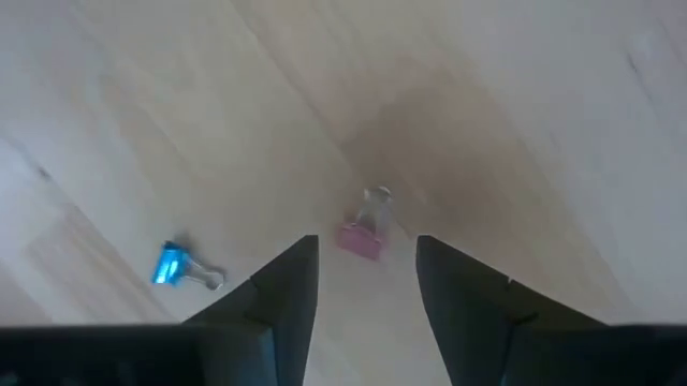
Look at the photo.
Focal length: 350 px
| the pink clip at 362,238 distance from lens | 0.117m. |
| Distance (the spot at pixel 506,75, the spot at pixel 104,202) | 0.143m. |
| the spot at pixel 209,227 observed depth | 0.124m. |
| the spot at pixel 293,47 depth from viewpoint | 0.107m. |
| estimated 3D distance, the blue clip at 173,264 to the pink clip at 362,238 | 0.067m. |
